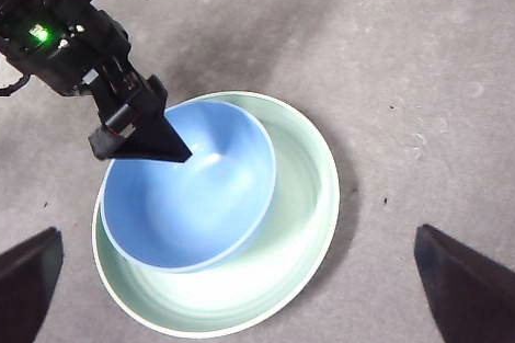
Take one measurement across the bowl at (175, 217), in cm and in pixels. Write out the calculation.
Actual size ≈ 13.5 cm
Edge pixels: (122, 255), (261, 124)
Apparent size = √((261 - 122)² + (255 - 124)²) = 191 px
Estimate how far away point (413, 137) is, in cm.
38.6
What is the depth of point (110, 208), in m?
0.367
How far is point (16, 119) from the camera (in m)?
0.524
